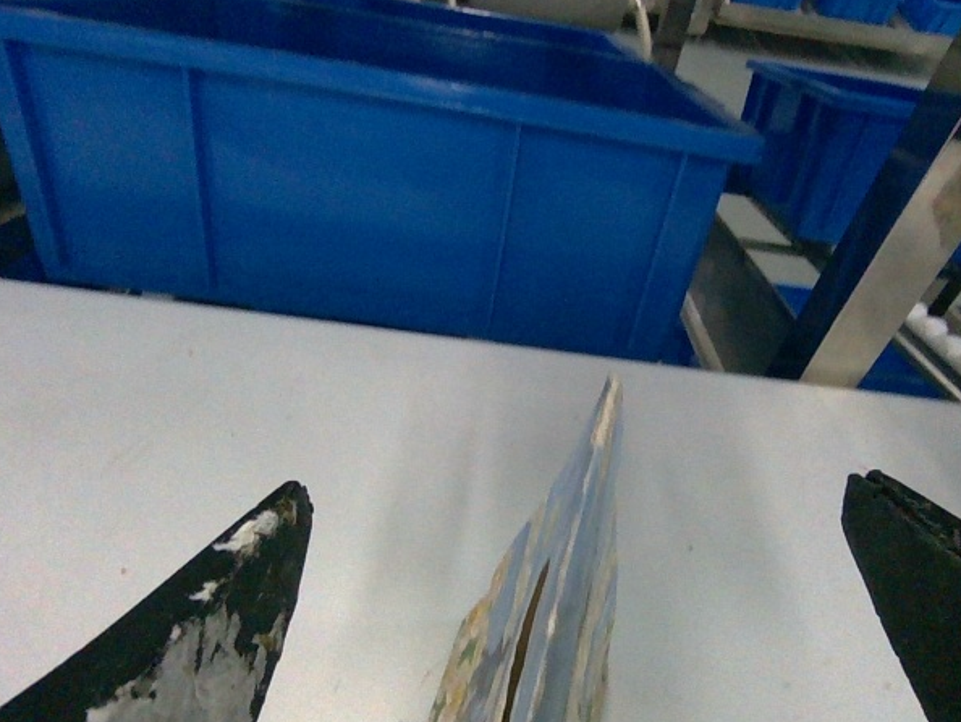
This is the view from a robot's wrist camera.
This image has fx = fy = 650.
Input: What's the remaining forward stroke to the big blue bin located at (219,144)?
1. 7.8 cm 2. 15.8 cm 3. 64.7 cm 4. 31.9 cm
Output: 4. 31.9 cm
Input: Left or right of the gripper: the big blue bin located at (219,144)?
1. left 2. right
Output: 1. left
